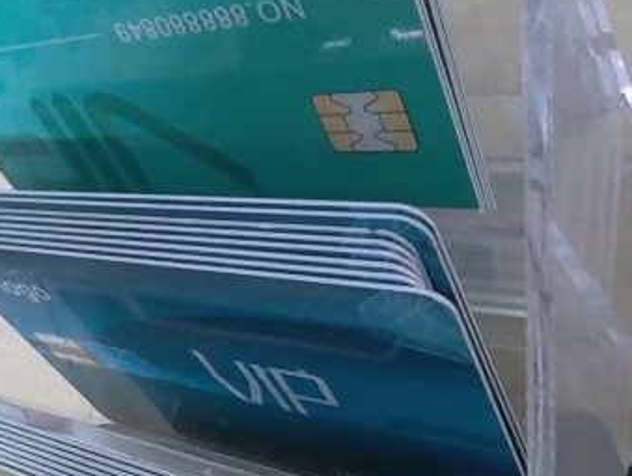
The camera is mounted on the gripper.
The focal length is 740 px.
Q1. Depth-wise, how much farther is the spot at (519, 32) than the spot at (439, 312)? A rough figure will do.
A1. 52mm

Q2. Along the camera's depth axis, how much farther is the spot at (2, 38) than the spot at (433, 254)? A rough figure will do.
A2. 23mm

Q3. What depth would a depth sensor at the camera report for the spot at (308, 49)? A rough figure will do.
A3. 81mm

